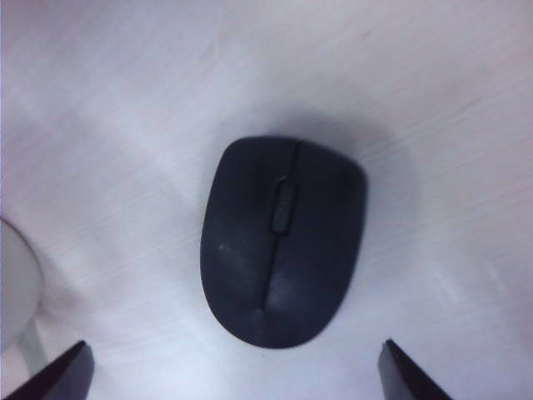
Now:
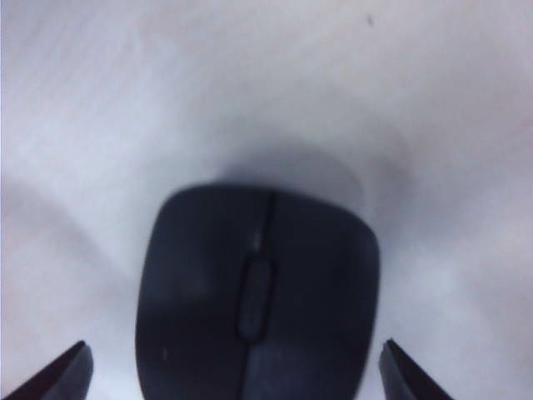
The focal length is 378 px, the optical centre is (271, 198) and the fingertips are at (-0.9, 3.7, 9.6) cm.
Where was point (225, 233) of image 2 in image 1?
[266, 167]
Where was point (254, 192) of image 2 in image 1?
[286, 139]
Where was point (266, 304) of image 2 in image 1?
[290, 213]
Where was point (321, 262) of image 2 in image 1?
[327, 189]
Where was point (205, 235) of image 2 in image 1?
[252, 168]
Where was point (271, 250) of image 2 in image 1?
[295, 178]
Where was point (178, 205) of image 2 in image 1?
[235, 149]
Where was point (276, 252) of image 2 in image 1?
[298, 179]
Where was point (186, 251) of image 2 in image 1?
[239, 178]
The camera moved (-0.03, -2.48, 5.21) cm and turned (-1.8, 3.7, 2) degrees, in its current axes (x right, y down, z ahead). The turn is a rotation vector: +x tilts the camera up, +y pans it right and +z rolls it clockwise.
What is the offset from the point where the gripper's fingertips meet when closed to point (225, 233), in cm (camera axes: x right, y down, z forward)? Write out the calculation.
Match in image 1: (266, 167)
Lens distortion: small
Corrected for the turn = (266, 167) rotated by (1.8, -3.7, -2) degrees = (240, 156)
Shift in y = 156 − 233 = -77 px
Pixels from centre = 156 − 198 = -42 px
Depth = (focal length × move down − pixels from centre × move ahead) ÷ shift = (378 × (-2.48) − (-42) × 5.21) ÷ (-77) = (-937.44 − (-218.82)) ÷ (-77) = -718.62 ÷ (-77) = 9.3 cm
Right of the camera = (x − centre x) × depth ÷ focal length = (225 − 271) × 9.3 ÷ 378 = -1.1 cm
Down from the camera = (y − centre y) × depth ÷ focal length = (233 − 198) × 9.3 ÷ 378 = 0.9 cm
Offset = (right, down, depth) − fingertips = (-1.1, 0.9, 9.3) − (-0.9, 3.7, 9.6) = (-0.2, -2.8, -0.3) cm
Between the fingers? no
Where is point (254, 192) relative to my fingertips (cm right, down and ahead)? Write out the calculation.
Match in image 1: (286, 139)
Lens distortion: small
Corrected for the turn = (286, 139) rotated by (1.8, -3.7, -2) degrees = (259, 127)
Shift in y = 127 − 192 = -65 px
Pixels from centre = 127 − 198 = -71 px
Depth = (focal length × move down − pixels from centre × move ahead) ÷ shift = (378 × (-2.48) − (-71) × 5.21) ÷ (-65) = (-937.44 − (-369.91)) ÷ (-65) = -567.53 ÷ (-65) = 8.7 cm
Right of the camera = (x − centre x) × depth ÷ focal length = (254 − 271) × 8.7 ÷ 378 = -0.4 cm
Down from the camera = (y − centre y) × depth ÷ focal length = (192 − 198) × 8.7 ÷ 378 = -0.1 cm
Offset = (right, down, depth) − fingertips = (-0.4, -0.1, 8.7) − (-0.9, 3.7, 9.6) = (0.5, -3.8, -0.9) cm
Between the fingers? no
